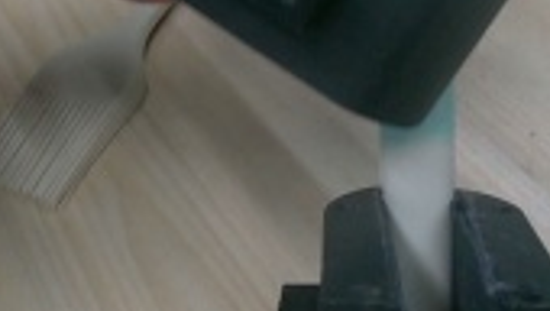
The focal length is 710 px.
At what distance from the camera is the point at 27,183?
18.8cm

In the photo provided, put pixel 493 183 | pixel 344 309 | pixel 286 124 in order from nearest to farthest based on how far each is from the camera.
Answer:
pixel 344 309 < pixel 493 183 < pixel 286 124

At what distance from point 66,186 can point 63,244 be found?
1.6 centimetres

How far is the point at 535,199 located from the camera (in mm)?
152

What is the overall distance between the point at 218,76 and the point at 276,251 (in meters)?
0.060

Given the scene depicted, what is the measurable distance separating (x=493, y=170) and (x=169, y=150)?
0.083 m

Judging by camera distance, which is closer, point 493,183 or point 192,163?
point 493,183

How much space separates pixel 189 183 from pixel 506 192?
0.254 ft

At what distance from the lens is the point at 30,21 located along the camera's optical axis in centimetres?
23.5

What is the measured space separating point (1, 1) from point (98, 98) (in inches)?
2.86

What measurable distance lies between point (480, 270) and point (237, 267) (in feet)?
0.305

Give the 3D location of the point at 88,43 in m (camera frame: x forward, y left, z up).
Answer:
(0.212, 0.053, 0.032)

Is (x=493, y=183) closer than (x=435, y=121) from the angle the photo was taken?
No

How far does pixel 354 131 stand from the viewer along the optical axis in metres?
0.177

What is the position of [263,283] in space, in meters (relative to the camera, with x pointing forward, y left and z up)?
(0.157, 0.002, -0.029)

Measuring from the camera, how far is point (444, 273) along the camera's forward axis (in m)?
0.088

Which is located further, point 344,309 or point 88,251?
point 88,251

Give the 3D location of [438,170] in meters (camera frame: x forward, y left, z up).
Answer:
(0.086, -0.021, -0.002)

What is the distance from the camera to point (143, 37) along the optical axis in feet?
0.696

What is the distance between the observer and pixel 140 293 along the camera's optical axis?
0.163m

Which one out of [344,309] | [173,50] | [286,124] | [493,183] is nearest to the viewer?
[344,309]

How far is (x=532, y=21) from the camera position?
0.184 meters

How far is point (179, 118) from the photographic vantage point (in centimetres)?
19.4
